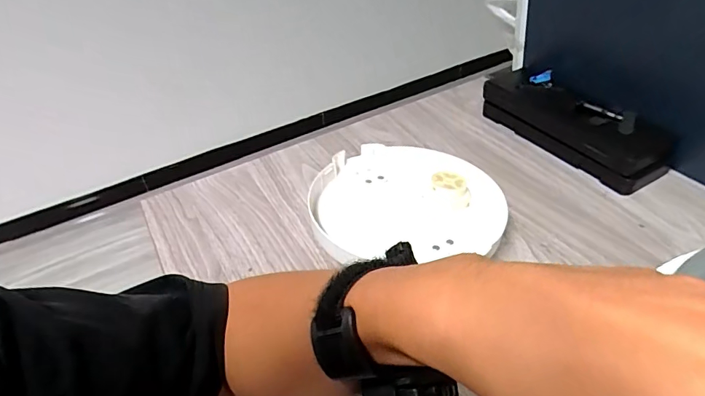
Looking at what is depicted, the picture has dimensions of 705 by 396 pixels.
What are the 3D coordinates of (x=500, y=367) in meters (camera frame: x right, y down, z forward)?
(0.046, 0.053, 0.144)

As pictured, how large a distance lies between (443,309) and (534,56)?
0.62 metres

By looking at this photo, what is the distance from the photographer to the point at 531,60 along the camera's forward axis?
0.68 meters

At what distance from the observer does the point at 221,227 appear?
551 mm

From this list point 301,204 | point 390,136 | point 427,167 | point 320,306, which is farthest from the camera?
point 390,136

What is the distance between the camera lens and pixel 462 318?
0.15 meters

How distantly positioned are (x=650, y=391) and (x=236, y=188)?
53.7 cm

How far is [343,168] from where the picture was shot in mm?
554

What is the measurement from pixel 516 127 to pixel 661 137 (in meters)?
0.18

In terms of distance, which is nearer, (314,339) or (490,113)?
(314,339)

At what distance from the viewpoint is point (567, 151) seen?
59.6cm

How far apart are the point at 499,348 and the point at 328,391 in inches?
5.29

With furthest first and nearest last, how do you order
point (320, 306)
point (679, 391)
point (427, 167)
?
point (427, 167)
point (320, 306)
point (679, 391)

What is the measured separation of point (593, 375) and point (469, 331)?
1.45 inches

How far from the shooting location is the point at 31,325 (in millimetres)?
232

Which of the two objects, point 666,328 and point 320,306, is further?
point 320,306

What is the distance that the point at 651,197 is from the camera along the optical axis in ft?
1.79

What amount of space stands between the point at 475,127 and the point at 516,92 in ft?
0.24

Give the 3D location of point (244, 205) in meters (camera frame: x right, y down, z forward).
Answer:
(-0.135, 0.010, 0.579)

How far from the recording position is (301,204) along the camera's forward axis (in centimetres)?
57.5

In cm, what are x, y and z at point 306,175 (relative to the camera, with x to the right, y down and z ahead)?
(-6.0, -3.0, 60.0)

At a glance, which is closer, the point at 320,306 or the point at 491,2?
the point at 320,306

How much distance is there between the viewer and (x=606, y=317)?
14.1cm
